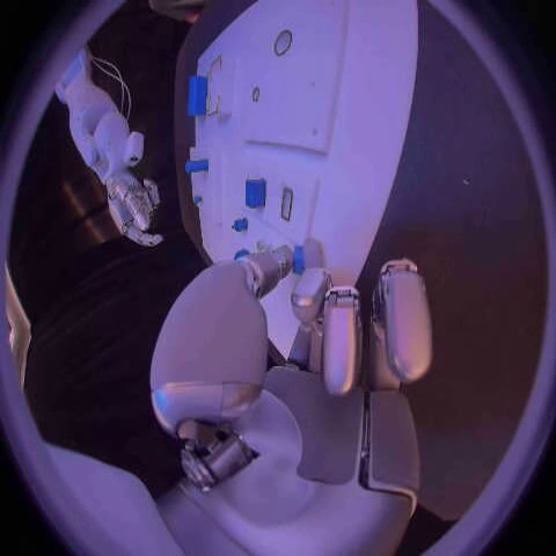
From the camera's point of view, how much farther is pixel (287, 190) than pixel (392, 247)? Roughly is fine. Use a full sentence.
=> Depth-wise, pixel (287, 190) exceeds pixel (392, 247) by 4 cm.
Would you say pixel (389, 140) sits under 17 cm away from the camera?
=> yes
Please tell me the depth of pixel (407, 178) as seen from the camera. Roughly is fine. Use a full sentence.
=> Measured from the camera, pixel (407, 178) is 7 cm away.
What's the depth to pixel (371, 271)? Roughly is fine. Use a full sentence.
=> Measured from the camera, pixel (371, 271) is 11 cm away.
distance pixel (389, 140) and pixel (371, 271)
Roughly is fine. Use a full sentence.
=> The 3D distance between pixel (389, 140) and pixel (371, 271) comes to 8 cm.
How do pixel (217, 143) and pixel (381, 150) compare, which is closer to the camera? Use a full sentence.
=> Pixel (217, 143) and pixel (381, 150) differ in depth, and the closer of them is pixel (381, 150).
